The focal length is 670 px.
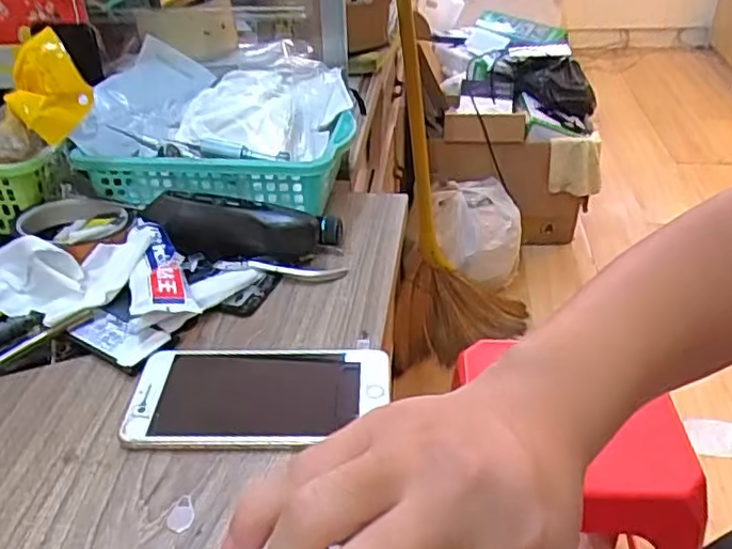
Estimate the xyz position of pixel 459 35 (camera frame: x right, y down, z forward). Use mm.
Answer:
(307, -784, 2204)

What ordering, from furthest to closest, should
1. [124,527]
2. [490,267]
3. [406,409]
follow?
1. [490,267]
2. [124,527]
3. [406,409]

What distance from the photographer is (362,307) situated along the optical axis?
48.3 centimetres

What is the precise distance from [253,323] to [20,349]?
0.502 ft

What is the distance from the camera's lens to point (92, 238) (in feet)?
1.662

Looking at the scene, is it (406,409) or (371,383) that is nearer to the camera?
(406,409)

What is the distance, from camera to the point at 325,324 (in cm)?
47.1

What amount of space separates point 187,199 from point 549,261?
1.474 meters

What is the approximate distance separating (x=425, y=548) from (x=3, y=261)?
16.55 inches

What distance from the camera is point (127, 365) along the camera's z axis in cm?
43.3

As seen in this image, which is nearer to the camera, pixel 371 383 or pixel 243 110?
pixel 371 383

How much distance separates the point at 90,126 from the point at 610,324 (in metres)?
0.466

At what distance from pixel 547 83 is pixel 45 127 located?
1567mm

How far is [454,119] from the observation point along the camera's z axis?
1705mm

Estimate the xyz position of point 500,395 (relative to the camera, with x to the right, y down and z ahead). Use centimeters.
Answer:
(5.7, 5.1, 28.7)

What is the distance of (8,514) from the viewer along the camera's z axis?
35.0 centimetres

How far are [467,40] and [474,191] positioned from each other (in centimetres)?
69.3

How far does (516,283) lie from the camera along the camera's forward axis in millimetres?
1749

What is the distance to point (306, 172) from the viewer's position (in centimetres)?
52.2

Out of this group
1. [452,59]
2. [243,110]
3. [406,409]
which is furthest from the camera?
[452,59]

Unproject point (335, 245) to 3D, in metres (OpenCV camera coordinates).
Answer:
(-0.025, -0.024, 0.542)

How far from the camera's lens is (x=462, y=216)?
5.310 ft

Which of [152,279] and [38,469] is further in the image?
[152,279]
